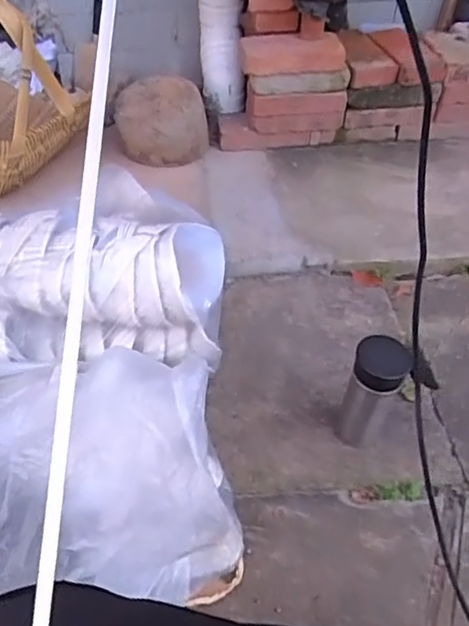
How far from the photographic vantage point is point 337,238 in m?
1.329

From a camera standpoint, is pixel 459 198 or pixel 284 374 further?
pixel 459 198

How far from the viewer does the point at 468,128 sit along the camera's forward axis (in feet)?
5.103

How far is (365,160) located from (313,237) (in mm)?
341

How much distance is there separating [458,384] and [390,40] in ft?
2.959

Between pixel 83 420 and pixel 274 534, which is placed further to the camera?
pixel 274 534

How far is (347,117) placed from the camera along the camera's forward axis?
5.031 feet

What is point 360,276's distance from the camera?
1.288 m

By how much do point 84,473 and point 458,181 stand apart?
118.4 centimetres

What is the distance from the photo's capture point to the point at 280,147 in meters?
1.571

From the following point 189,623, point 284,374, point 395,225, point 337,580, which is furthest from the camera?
point 395,225

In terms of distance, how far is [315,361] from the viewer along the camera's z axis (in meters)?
1.125

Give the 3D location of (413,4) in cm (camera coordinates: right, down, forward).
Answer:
(53.6, -92.5, 173.2)

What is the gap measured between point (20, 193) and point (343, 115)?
0.852 m

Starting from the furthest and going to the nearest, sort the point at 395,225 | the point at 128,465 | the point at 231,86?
the point at 231,86 → the point at 395,225 → the point at 128,465

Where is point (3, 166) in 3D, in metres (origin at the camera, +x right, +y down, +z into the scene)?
(-0.507, -0.321, 1.221)

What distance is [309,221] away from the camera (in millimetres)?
1394

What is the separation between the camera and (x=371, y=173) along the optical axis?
148.9 centimetres

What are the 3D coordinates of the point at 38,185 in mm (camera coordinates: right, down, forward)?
(-472, -306, 1354)

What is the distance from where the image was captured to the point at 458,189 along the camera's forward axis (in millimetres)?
1470

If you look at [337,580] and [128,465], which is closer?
[128,465]

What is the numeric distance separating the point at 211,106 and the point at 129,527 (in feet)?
4.036

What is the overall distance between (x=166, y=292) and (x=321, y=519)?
1.329ft
